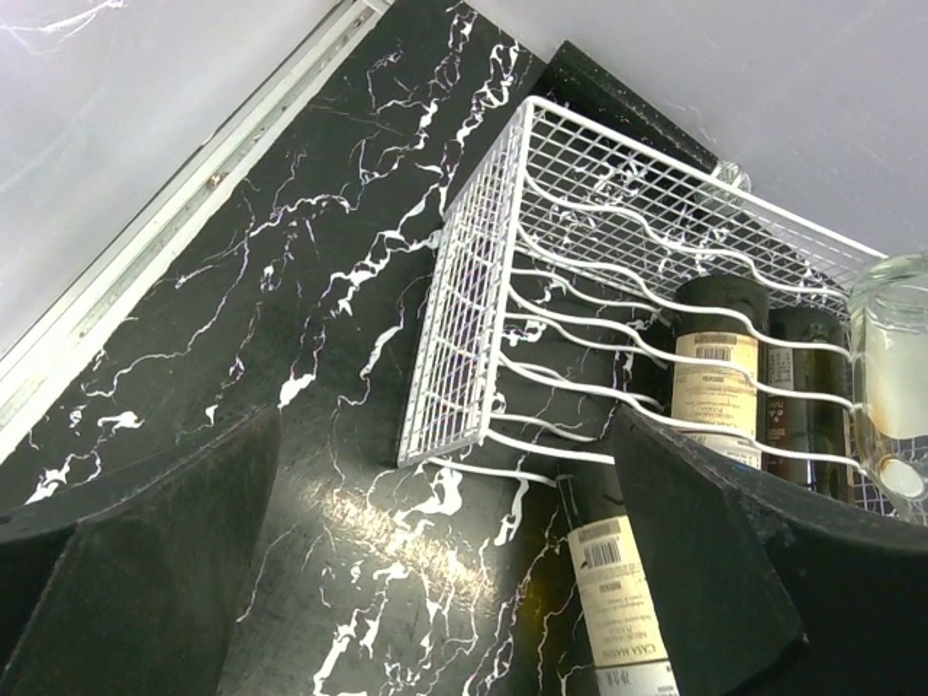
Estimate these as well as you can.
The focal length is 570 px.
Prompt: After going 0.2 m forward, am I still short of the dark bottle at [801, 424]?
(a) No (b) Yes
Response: (a) No

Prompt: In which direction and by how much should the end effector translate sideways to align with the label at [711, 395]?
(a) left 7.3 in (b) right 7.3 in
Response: (b) right 7.3 in

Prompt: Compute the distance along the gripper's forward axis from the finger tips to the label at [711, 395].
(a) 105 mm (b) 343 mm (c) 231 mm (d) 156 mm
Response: (d) 156 mm

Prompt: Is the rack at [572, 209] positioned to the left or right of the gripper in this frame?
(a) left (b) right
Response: (b) right

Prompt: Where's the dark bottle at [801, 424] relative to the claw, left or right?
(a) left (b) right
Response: (b) right

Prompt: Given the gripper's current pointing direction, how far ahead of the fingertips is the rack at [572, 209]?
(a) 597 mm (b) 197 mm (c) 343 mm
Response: (c) 343 mm

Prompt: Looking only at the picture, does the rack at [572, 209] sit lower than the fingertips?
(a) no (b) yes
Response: (a) no

